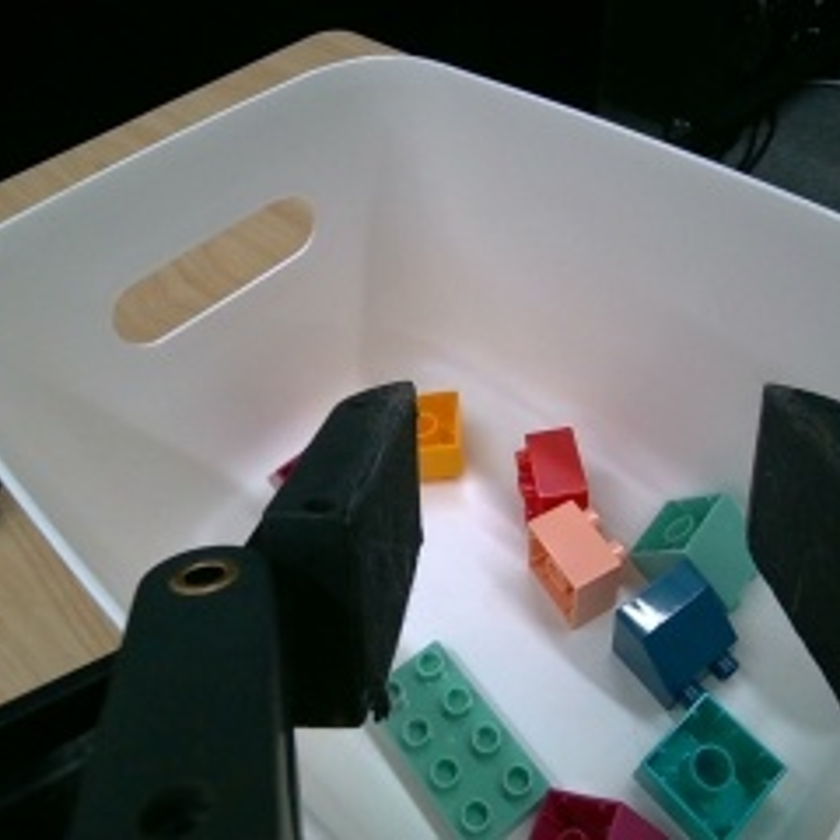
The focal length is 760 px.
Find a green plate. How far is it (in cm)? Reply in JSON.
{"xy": [460, 743], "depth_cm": 24.5}
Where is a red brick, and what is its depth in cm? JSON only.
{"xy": [554, 474], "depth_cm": 28.5}
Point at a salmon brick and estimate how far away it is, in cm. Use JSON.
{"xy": [579, 565], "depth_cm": 26.1}
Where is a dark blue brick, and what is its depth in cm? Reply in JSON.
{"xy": [677, 631], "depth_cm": 24.8}
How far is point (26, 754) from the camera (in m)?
0.063
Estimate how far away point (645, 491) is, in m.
0.313
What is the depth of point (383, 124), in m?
0.284
